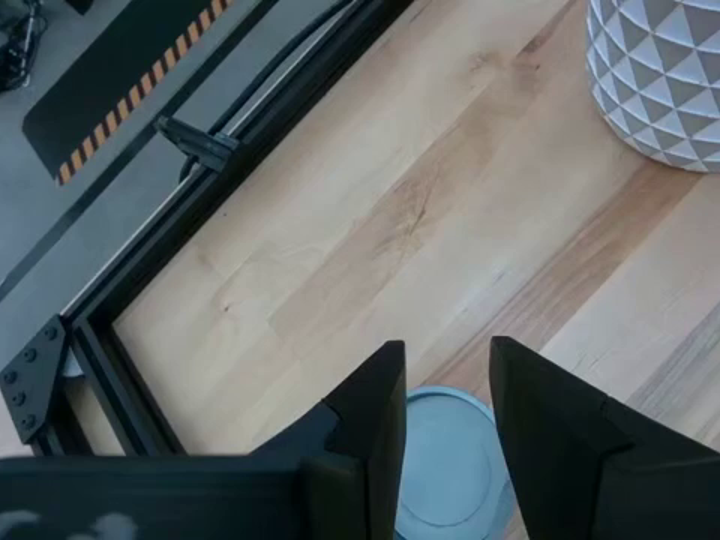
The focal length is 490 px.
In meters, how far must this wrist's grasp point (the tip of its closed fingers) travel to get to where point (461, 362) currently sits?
0.15

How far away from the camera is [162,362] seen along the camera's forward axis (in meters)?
0.34

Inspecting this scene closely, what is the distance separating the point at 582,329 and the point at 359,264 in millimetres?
133

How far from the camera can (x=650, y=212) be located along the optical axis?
238 mm

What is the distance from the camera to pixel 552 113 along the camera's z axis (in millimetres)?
279

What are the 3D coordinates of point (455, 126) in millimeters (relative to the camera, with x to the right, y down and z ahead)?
(60, -90, 303)

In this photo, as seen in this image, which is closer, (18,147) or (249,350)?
(249,350)

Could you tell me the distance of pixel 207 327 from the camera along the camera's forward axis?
13.06 inches

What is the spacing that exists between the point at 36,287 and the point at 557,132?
2.19 meters

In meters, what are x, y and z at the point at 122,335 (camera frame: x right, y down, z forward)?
(-0.170, 0.047, 0.362)

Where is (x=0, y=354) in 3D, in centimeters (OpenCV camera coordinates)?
(-135.5, 32.2, 193.8)

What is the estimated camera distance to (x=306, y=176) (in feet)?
1.11

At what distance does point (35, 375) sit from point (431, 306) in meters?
0.27

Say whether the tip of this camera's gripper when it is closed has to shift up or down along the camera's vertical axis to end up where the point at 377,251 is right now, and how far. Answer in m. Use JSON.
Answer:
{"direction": "up", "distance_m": 0.032}

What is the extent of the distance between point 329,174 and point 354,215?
3.9cm

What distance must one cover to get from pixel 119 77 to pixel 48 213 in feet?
2.17

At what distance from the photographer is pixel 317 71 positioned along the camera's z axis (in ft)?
1.13

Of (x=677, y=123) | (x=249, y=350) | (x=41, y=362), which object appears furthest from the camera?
(x=41, y=362)

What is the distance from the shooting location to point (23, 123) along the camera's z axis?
94.63 inches

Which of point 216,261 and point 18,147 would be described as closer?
point 216,261

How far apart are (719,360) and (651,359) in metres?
0.03

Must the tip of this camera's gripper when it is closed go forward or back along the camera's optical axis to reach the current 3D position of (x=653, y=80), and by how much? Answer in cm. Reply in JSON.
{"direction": "forward", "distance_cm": 8.4}

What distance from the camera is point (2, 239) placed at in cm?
217.2

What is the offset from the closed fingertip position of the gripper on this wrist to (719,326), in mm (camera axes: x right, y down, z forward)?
(147, 6, 101)

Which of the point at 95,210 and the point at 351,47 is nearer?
the point at 351,47

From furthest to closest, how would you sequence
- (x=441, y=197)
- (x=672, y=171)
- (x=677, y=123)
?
(x=441, y=197)
(x=672, y=171)
(x=677, y=123)

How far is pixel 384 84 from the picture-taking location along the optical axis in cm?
33.8
